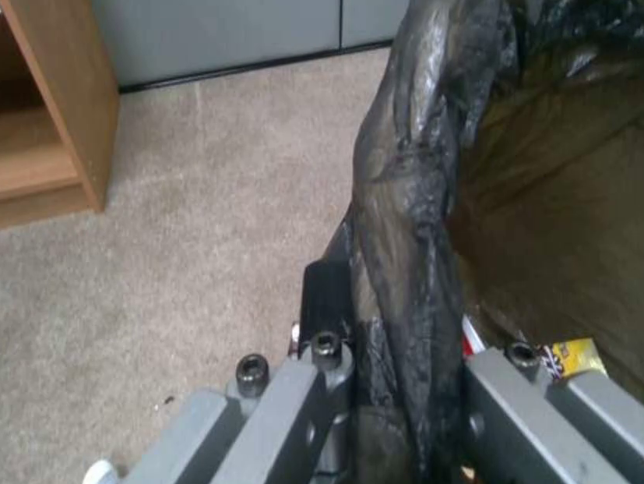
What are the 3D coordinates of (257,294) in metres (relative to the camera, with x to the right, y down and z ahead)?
(-0.108, 0.067, 0.654)

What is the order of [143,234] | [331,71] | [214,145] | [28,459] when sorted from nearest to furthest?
1. [28,459]
2. [143,234]
3. [214,145]
4. [331,71]

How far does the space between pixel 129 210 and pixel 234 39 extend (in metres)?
0.44

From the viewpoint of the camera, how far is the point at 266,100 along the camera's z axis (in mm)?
971

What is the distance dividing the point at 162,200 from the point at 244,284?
0.837 ft

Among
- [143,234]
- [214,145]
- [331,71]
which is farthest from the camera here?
[331,71]

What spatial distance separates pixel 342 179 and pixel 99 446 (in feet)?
1.78

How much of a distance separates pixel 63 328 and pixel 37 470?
0.571ft

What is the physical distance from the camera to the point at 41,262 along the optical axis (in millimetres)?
712

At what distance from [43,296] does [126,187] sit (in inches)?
8.84

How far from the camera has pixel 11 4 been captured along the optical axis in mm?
569

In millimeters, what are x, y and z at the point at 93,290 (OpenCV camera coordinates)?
(-402, 64, 678)

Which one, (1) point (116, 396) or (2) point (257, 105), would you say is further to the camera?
(2) point (257, 105)

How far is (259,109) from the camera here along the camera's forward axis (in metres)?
0.95

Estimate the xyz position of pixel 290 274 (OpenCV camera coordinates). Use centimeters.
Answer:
(-5.3, 4.2, 67.5)

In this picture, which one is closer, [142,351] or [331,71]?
[142,351]

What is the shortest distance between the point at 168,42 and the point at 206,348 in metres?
0.65

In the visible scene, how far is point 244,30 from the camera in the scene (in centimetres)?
99.1

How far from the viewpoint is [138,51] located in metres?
0.95

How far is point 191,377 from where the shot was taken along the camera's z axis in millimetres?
579

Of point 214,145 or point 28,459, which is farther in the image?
point 214,145

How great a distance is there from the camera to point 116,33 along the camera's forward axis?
91.6 cm

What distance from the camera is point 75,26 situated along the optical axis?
785 millimetres
